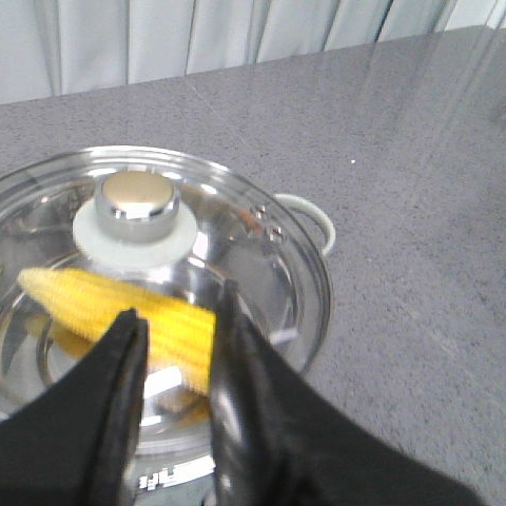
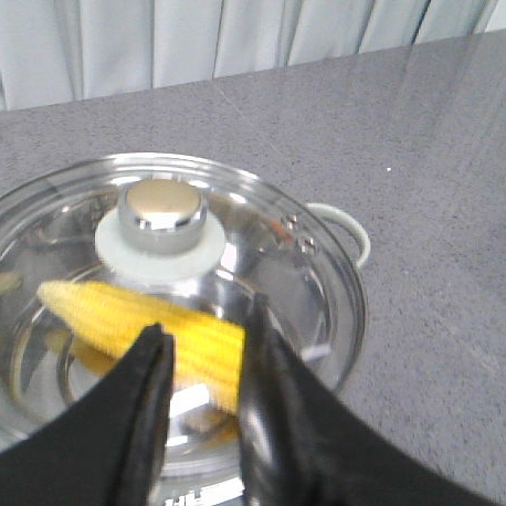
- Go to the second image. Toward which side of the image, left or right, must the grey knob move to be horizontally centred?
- right
